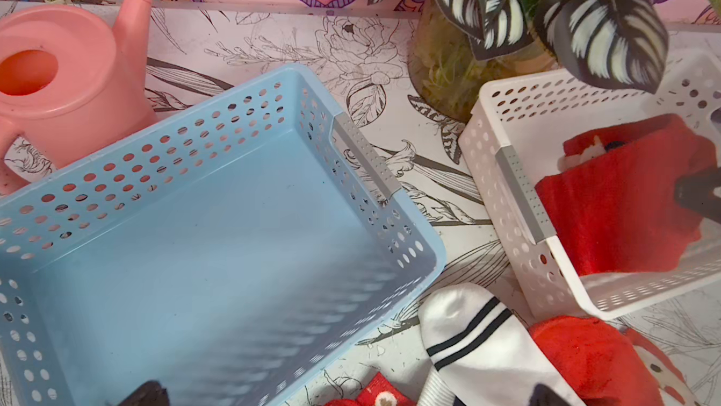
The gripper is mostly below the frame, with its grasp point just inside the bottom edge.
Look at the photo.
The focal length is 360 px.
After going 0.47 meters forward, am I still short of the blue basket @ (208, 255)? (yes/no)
no
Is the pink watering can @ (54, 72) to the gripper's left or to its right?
From what I can see, left.
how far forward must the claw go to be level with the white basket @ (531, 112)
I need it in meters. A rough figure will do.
0.34 meters in the pointing direction.
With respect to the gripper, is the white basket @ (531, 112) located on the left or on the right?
right
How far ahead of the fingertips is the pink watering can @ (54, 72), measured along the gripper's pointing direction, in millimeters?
Looks like 214 millimeters.
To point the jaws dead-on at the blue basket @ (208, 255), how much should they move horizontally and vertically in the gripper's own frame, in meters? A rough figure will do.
It's 0.13 meters left and 0.10 meters down.
